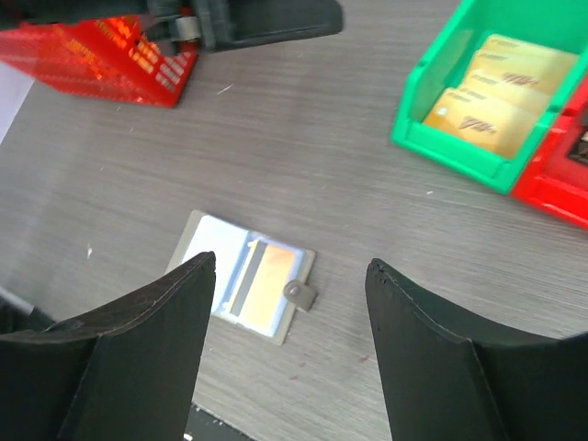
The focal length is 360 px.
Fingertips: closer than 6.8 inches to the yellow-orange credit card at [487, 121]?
no
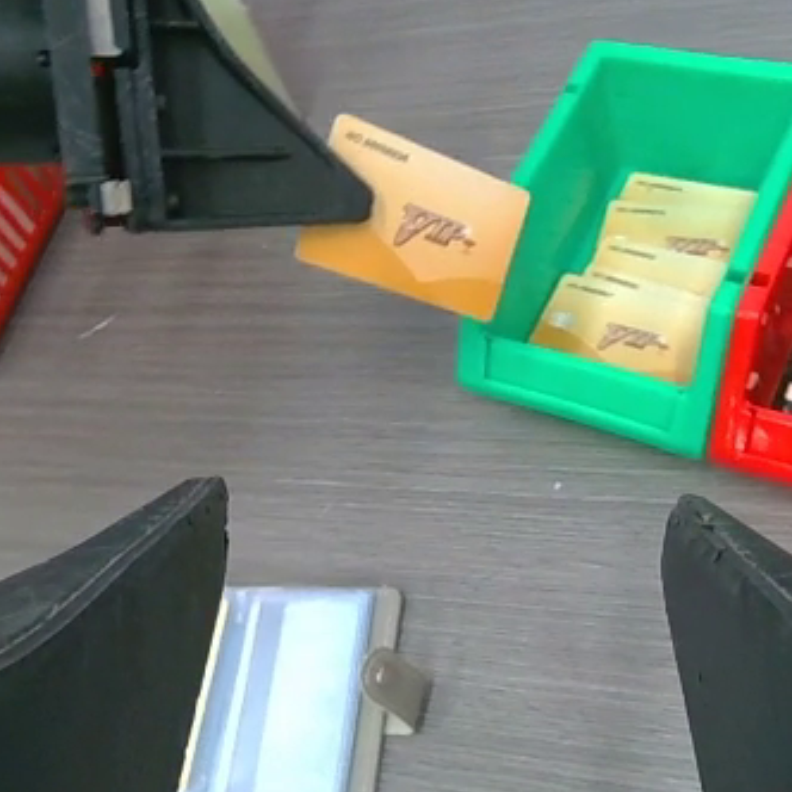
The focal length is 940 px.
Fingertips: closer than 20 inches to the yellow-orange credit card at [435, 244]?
yes
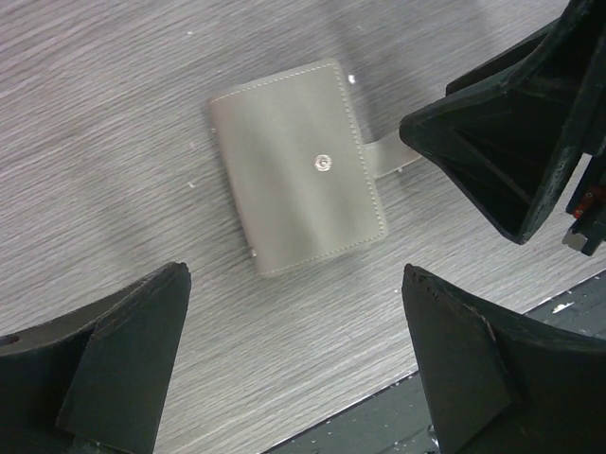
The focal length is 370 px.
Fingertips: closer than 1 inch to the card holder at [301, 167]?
no
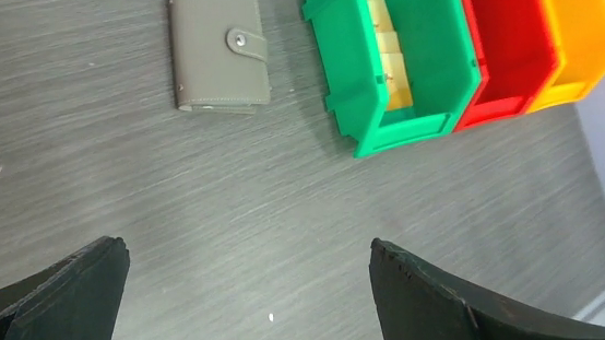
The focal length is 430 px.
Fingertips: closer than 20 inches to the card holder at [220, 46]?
yes
